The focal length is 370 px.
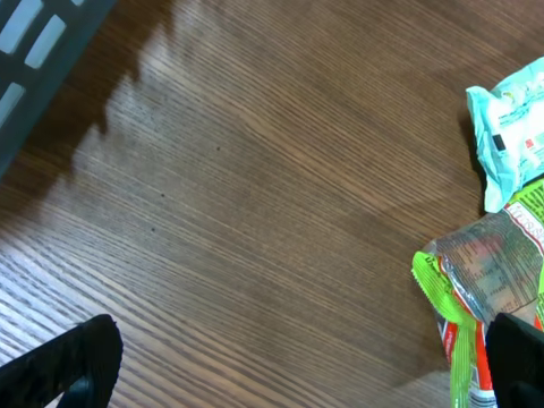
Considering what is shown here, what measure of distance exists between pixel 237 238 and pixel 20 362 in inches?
6.67

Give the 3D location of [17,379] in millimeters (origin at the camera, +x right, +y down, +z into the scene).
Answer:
(-44, 31, 68)

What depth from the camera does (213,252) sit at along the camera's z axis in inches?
9.46

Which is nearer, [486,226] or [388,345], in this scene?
[486,226]

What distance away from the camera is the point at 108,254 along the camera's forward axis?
239 millimetres

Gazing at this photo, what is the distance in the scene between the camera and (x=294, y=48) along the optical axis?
240 mm

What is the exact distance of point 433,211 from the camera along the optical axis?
0.801 feet

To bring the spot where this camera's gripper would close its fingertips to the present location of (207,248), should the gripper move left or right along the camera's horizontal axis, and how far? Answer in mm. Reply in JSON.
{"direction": "left", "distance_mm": 48}

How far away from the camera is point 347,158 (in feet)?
0.794

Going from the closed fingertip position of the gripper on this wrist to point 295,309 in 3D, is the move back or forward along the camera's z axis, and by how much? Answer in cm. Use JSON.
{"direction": "forward", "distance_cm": 14.8}

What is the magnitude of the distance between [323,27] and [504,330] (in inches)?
8.54

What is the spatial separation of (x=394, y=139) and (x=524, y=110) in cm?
7.9

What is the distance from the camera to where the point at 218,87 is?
23.9cm

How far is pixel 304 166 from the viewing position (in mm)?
241

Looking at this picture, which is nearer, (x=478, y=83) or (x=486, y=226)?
(x=486, y=226)

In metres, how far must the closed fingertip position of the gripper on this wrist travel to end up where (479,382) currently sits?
0.153

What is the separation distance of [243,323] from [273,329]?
0.020 meters

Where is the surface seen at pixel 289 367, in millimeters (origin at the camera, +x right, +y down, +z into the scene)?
(12, 109, 243)

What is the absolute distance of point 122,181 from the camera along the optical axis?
9.37 inches

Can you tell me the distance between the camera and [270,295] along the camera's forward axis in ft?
0.794

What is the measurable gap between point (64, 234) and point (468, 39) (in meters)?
0.296

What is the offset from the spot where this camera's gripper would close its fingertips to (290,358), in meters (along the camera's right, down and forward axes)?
(0.005, 0.069, 0.148)

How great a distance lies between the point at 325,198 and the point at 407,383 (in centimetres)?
14.1

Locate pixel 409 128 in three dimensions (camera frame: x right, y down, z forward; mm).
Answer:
(94, -51, 243)
